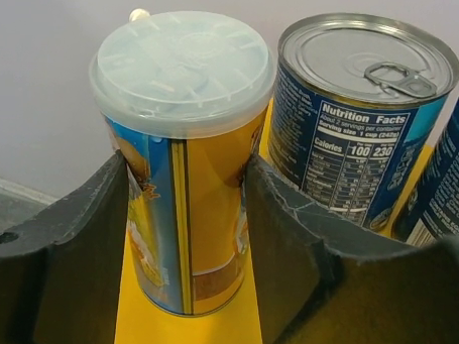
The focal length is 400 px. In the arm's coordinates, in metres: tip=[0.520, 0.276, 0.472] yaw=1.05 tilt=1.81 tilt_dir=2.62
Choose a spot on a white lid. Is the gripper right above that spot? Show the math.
White lid: at (180, 74)
Going straight down, the gripper lands at: (187, 164)
Error right in the image ~ -0.001 m
Error up in the image ~ -0.002 m
Image right, in the arm's axes = (cos(yaw), sin(yaw)) = (cos(1.05), sin(1.05)) = (0.498, 0.867)
Image up, in the arm's axes = (-sin(yaw), cos(yaw)) = (-0.867, 0.498)
Move = error right * image right + error up * image up = -0.001 * (0.498, 0.867) + (-0.002) * (-0.867, 0.498) = (0.001, -0.002) m
New position = tip + move = (0.520, 0.276) + (0.001, -0.002) = (0.521, 0.274) m
Length of the move = sqrt(0.001**2 + (-0.002)**2) = 0.002 m
Lined up (within 0.02 m)? 0.002 < 0.02, so yes
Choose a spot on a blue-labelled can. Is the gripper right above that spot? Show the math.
Blue-labelled can: at (366, 81)
Going straight down, the gripper lands at: (187, 164)
Error right in the image ~ 0.083 m
Error up in the image ~ 0.048 m
Image right, in the arm's axes = (cos(yaw), sin(yaw)) = (cos(1.05), sin(1.05)) = (0.498, 0.867)
Image up, in the arm's axes = (-sin(yaw), cos(yaw)) = (-0.867, 0.498)
Move = error right * image right + error up * image up = 0.083 * (0.498, 0.867) + 0.048 * (-0.867, 0.498) = (0.000, 0.096) m
New position = tip + move = (0.520, 0.276) + (0.000, 0.096) = (0.520, 0.372) m
Length of the move = sqrt(0.000**2 + 0.096**2) = 0.096 m
Lined up (within 0.02 m)? 0.096 >= 0.02, so no
